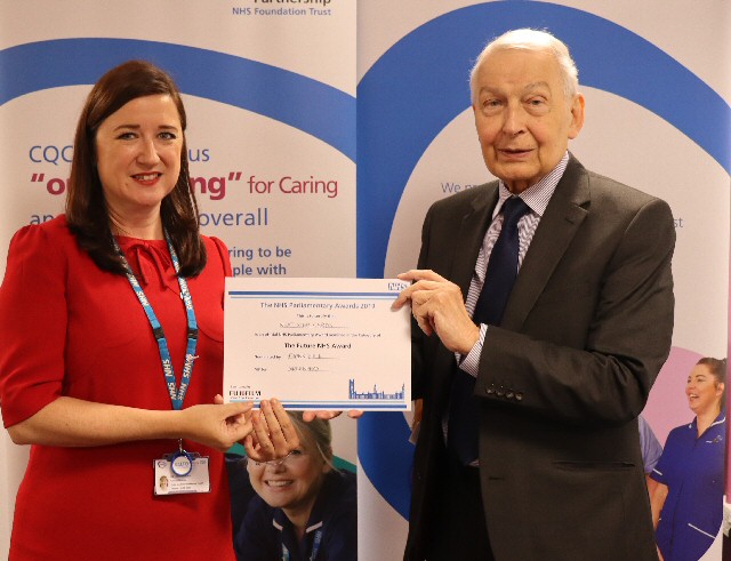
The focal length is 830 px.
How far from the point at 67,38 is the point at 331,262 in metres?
1.38

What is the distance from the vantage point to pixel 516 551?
7.62ft

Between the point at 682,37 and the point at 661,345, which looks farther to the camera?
the point at 682,37

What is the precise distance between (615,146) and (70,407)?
8.12 ft

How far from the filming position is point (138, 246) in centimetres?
242

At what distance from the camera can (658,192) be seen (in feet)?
11.7

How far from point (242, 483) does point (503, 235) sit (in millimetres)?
1717

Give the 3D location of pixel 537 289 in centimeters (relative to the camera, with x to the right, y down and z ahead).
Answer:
(49, 3, 236)

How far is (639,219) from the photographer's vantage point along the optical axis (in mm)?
2398

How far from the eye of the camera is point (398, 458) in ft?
12.1

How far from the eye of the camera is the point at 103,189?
2420 mm

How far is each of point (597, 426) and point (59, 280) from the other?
1.55m

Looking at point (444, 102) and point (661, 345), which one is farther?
point (444, 102)

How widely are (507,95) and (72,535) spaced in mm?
1756

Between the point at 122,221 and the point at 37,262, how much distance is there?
314 mm

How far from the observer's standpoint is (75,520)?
2.23 m

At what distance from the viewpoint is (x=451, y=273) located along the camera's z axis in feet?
8.69

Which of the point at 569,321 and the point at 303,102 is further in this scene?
the point at 303,102

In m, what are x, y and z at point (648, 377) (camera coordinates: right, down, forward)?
(0.79, 0.27, 2.33)

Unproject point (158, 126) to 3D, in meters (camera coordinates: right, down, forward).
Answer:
(-0.60, -0.44, 2.40)

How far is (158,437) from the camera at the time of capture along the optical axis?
2250 millimetres
